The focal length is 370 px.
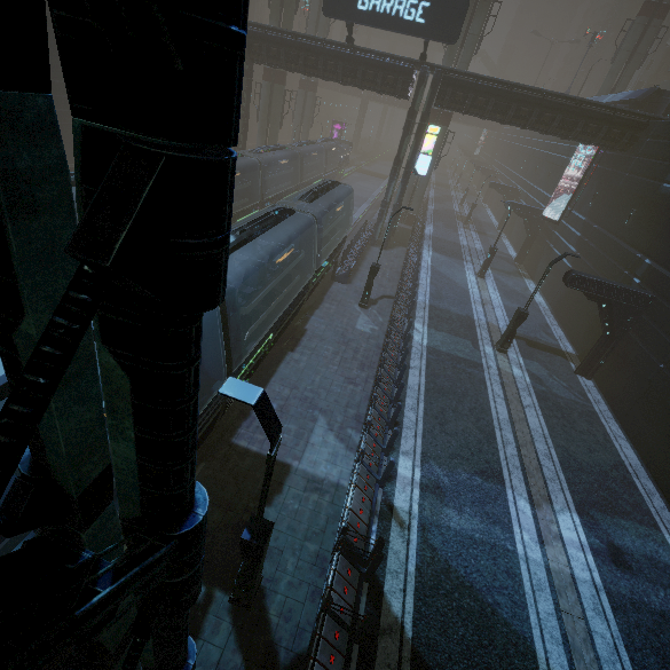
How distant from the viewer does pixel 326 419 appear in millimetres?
12745

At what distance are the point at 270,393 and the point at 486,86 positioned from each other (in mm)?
22319

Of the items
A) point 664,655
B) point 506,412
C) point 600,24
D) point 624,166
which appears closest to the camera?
point 664,655

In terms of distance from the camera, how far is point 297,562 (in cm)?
880

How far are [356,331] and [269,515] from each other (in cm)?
1007

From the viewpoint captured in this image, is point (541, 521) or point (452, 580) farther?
point (541, 521)

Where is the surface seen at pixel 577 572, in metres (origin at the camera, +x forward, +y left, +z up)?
(10.40, -6.56, -6.41)

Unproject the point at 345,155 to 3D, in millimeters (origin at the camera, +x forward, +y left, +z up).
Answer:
(46766, -1262, 23351)

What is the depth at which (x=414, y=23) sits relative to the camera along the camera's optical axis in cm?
1951

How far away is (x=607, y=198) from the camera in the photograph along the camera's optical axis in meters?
23.6

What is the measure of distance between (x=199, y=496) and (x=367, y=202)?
145ft

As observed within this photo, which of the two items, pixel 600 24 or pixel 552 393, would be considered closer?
pixel 552 393

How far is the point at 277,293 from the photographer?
1465 centimetres

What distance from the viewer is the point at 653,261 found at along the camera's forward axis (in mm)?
17812

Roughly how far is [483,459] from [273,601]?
822cm

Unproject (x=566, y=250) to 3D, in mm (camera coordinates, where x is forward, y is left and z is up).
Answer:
(26453, -16398, 6074)

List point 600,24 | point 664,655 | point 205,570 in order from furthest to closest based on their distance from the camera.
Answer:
point 600,24 → point 664,655 → point 205,570

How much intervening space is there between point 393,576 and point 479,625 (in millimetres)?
2074

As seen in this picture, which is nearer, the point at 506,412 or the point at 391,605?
the point at 391,605

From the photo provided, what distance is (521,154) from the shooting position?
158ft

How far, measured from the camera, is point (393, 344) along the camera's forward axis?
1673 cm

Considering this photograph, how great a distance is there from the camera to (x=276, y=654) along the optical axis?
7.37 m

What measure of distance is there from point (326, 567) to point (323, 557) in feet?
0.76
